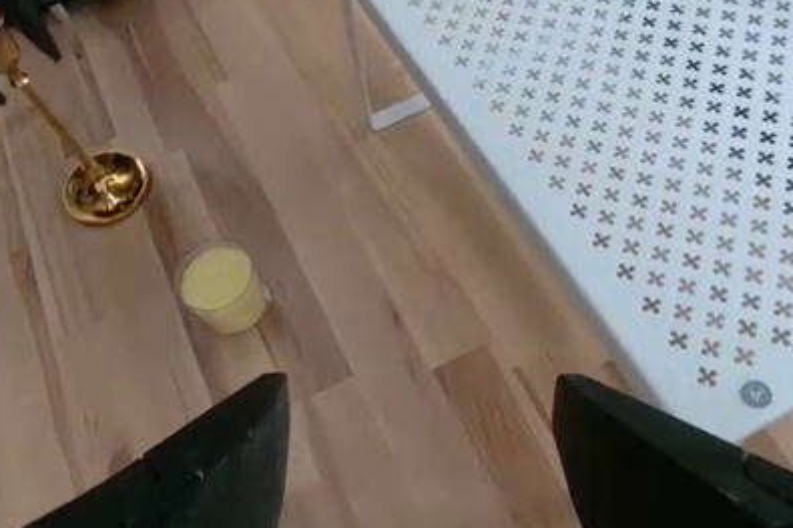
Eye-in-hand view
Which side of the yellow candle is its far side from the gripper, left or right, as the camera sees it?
left
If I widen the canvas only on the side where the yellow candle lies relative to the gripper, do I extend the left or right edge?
left
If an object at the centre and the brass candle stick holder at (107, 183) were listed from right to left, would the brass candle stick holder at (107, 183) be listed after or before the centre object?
after
